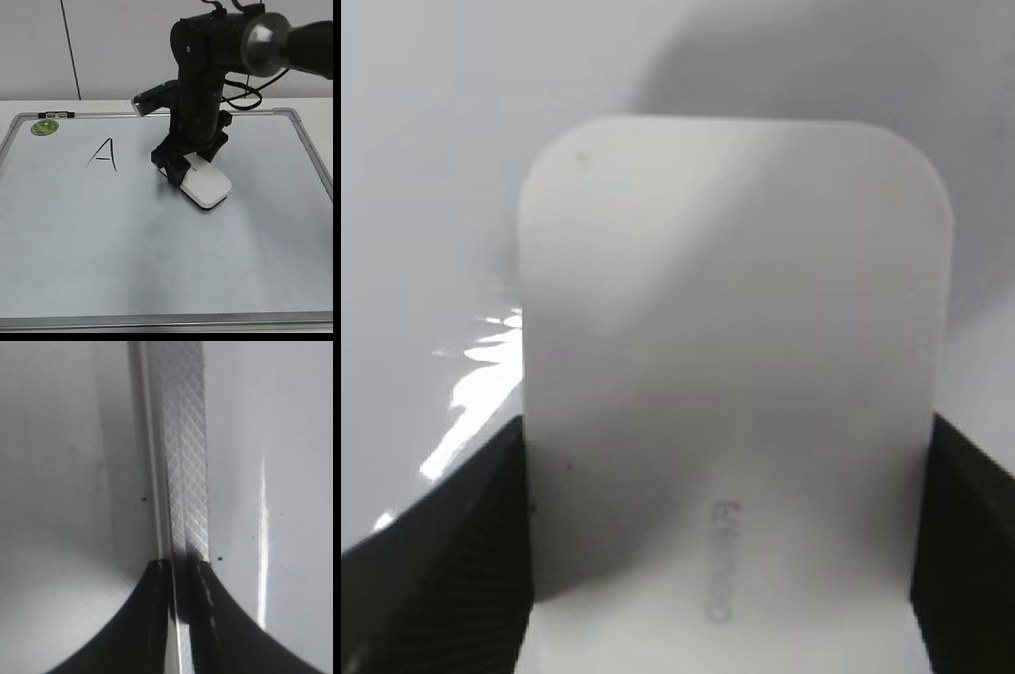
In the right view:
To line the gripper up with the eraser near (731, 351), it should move 0.002 meters to the right and 0.027 meters up.
